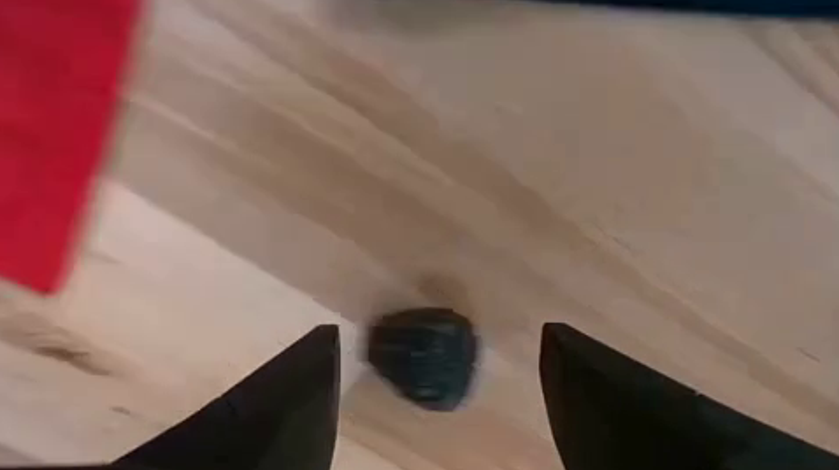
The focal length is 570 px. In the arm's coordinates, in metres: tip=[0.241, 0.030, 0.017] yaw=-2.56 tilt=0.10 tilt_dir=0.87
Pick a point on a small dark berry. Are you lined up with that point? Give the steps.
Small dark berry: at (423, 355)
Spot straight below the gripper: (450, 284)
Gap right in the picture ≈ -0.006 m
Gap up in the picture ≈ -0.013 m
Picture right, in the arm's axes = (cos(yaw), sin(yaw)) = (cos(-2.56), sin(-2.56)) = (-0.836, -0.549)
Picture up, in the arm's axes = (-sin(yaw), cos(yaw)) = (0.549, -0.836)
Move = gap right × picture right + gap up × picture up = -0.006 × (-0.836, -0.549) + (-0.013) × (0.549, -0.836) = (-0.002, 0.014) m
New position = tip + move = (0.241, 0.030) + (-0.002, 0.014) = (0.239, 0.044) m
Length of the move = √((-0.002)² + 0.014²) = 0.014 m
Lined up (within 0.02 m)? 0.014 < 0.02, so yes
